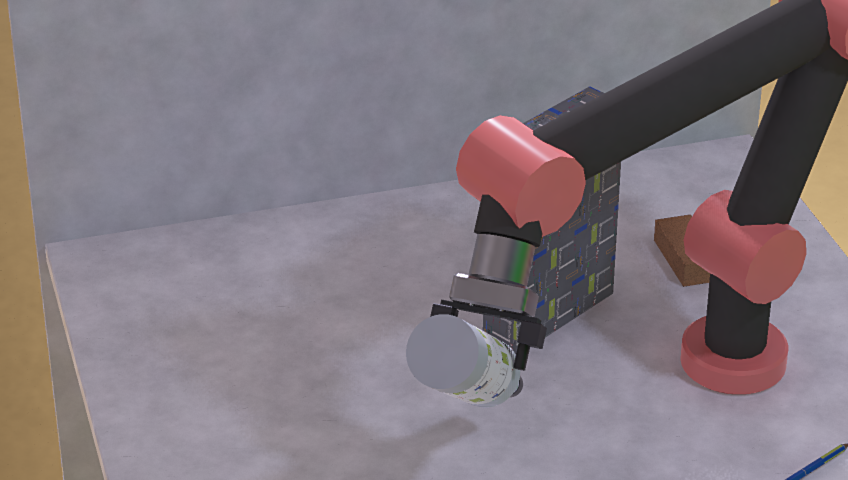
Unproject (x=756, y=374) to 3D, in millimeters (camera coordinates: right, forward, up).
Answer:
(390, 2588, -158)

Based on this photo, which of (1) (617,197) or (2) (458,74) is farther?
(2) (458,74)

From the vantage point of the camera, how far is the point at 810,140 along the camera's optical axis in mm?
2481

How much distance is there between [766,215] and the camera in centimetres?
250.8

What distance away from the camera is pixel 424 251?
112.38 inches

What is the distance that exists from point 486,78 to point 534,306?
24.39 inches

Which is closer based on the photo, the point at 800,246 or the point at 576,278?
the point at 800,246

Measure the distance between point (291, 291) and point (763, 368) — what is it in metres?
0.60

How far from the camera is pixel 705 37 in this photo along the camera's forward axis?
117.59 inches

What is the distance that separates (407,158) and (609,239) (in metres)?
0.36

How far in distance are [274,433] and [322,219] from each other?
1.476 feet

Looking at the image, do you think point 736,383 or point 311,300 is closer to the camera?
point 736,383

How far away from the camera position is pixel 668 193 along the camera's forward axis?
297.1 cm

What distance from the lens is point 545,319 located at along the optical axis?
8.800ft

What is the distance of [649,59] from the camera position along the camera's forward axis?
2.98 m

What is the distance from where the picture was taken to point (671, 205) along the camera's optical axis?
2946 millimetres

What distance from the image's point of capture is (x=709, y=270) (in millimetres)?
2563

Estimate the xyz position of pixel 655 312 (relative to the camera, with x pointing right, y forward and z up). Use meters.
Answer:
(0.288, 2.744, -0.090)

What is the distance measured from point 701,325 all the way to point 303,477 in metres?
0.53

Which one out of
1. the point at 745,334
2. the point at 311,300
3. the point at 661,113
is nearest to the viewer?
the point at 661,113

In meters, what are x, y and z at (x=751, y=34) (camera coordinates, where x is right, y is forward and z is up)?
(0.358, 2.411, 0.225)

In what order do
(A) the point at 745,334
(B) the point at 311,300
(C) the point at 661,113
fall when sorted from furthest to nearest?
(B) the point at 311,300
(A) the point at 745,334
(C) the point at 661,113

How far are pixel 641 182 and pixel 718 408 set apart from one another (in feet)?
1.63
